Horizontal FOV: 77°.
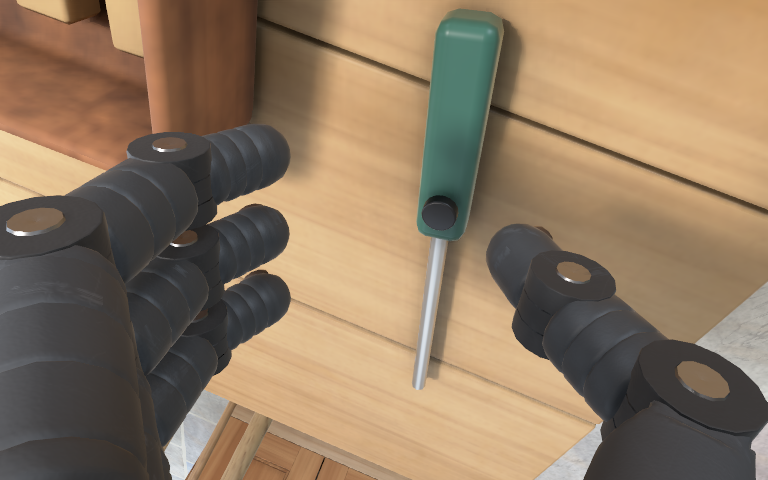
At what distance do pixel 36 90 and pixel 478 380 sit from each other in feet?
0.960

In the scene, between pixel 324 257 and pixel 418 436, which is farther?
pixel 418 436

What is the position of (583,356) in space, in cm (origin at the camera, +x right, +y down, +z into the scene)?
(4.1, 2.4, 9.9)

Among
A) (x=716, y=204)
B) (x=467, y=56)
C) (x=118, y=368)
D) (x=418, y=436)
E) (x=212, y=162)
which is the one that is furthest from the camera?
(x=418, y=436)

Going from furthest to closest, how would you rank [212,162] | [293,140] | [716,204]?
[293,140]
[716,204]
[212,162]

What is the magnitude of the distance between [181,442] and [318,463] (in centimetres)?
101.5

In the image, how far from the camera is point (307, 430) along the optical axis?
438 millimetres

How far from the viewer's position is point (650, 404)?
8.4 cm

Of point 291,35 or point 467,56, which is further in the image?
point 291,35

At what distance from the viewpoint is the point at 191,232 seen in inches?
4.49

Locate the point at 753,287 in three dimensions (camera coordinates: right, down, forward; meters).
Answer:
(0.171, 0.022, 0.224)

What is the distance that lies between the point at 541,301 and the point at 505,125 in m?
0.121

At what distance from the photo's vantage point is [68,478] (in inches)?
1.64

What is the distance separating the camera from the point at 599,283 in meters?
0.110

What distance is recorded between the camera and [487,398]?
13.10 inches

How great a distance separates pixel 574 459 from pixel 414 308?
5.366ft

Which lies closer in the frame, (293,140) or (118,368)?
(118,368)

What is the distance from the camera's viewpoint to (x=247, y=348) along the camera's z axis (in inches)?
15.11

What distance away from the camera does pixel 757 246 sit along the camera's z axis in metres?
0.212

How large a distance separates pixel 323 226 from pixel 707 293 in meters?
0.199

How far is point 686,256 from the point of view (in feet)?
0.736

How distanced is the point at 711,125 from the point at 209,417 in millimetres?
2464

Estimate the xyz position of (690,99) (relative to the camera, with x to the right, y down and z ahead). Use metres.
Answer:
(0.117, -0.053, 0.184)
